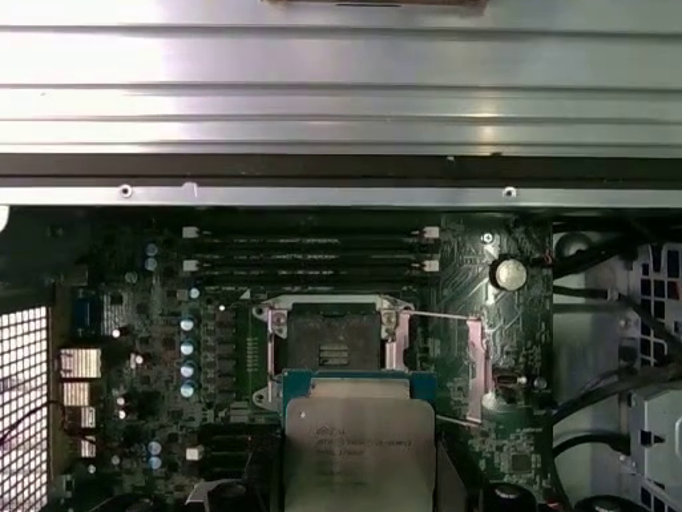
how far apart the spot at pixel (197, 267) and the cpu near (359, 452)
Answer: 19.7 cm
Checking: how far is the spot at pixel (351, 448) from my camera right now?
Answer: 15.2 cm
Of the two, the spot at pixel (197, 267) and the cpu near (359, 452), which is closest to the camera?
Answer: the cpu near (359, 452)
